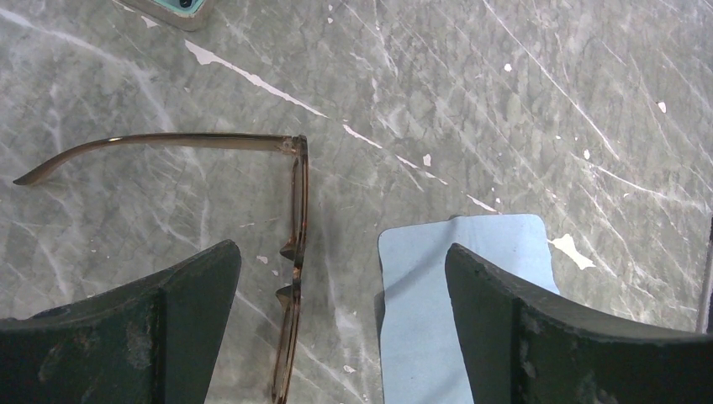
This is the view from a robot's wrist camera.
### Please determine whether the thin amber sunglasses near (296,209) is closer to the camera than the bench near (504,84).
Yes.

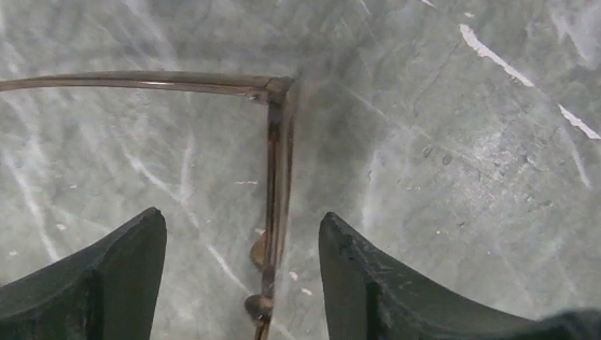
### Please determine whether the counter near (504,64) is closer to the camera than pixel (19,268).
Yes.

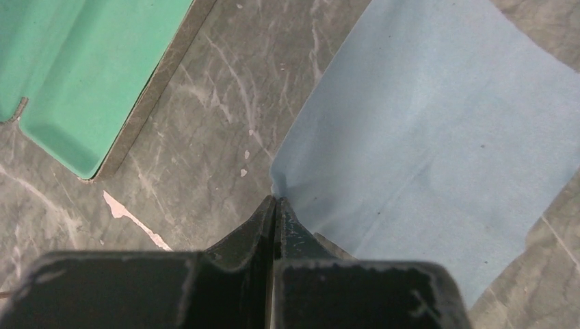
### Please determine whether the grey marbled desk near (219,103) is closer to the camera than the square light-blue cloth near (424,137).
No.

